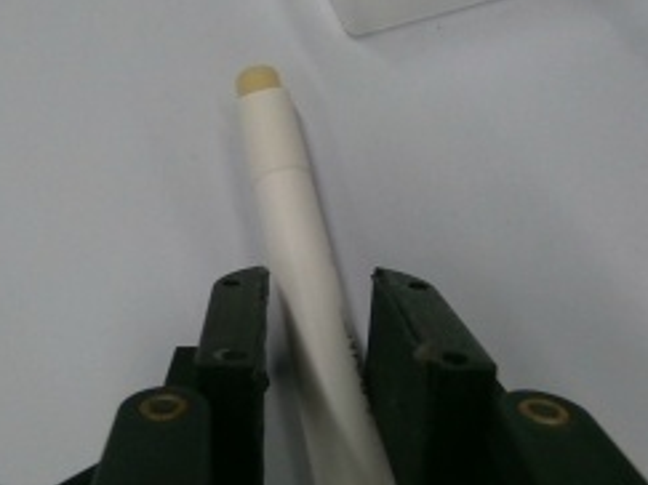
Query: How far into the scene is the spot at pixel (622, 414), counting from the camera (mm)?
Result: 110 mm.
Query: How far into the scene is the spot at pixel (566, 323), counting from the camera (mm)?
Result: 117 mm.
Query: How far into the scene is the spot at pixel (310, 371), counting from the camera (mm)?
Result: 103 mm.
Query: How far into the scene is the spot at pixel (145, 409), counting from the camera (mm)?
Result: 64 mm.
